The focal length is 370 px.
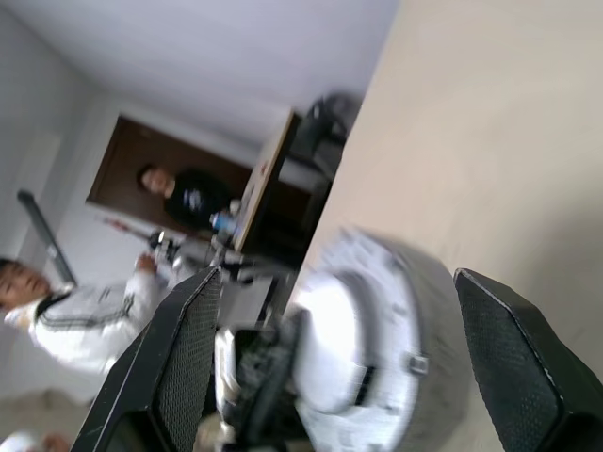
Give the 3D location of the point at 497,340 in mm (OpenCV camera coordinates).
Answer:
(44, 26, 83)

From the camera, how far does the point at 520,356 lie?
0.07 m

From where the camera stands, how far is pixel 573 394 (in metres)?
0.06

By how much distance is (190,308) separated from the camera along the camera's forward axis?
0.08 metres

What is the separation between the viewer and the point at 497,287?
0.09m

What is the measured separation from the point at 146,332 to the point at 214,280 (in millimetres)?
30

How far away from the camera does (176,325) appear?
0.07m

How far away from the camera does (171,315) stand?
3.04 inches

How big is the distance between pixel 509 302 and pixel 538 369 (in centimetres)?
1.6

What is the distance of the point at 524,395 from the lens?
0.236ft

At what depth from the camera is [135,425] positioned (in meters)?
0.06

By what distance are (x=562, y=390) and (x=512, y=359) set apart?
0.043 ft

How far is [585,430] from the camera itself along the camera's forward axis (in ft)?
0.20

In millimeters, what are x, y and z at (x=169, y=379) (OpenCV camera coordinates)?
(-24, 28, 68)

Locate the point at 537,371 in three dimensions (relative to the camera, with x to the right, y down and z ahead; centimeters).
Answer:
(4.4, 2.7, 6.8)
